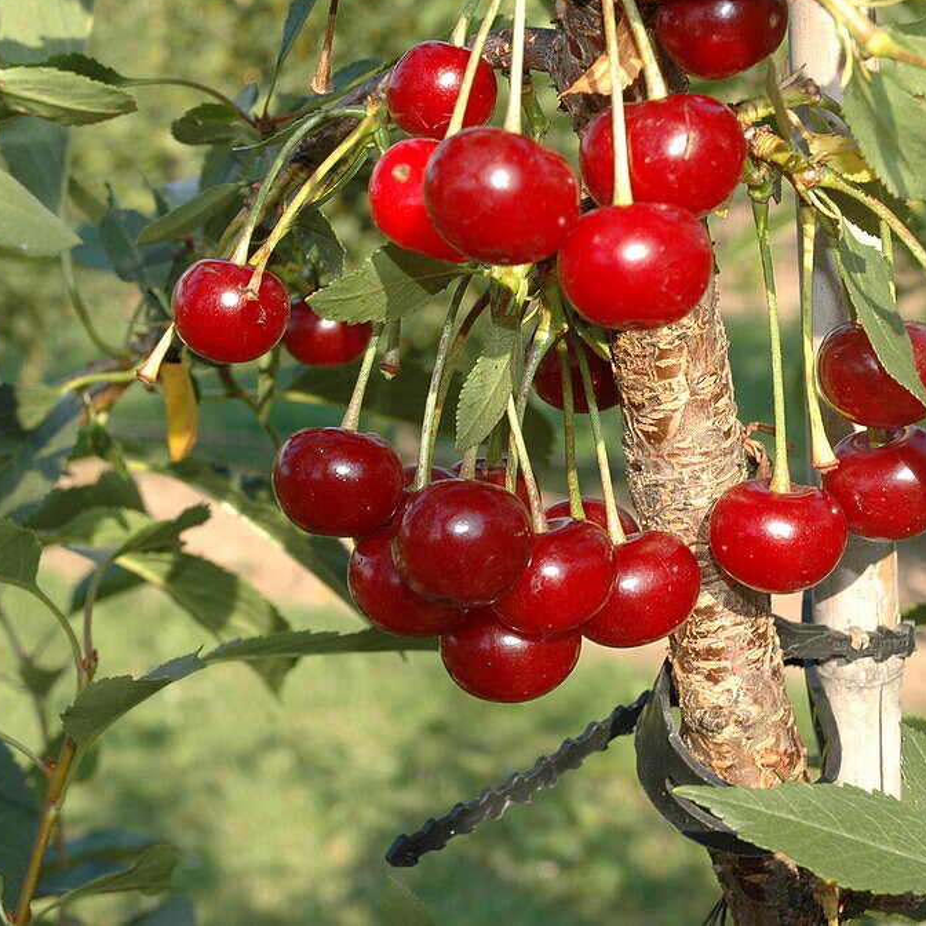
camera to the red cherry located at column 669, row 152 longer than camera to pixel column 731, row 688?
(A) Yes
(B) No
(B)
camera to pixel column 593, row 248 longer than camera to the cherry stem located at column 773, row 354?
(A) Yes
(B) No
(B)
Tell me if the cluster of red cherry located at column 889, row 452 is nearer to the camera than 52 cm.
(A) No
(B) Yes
(B)
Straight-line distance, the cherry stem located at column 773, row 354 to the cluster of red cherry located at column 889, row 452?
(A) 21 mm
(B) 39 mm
(A)
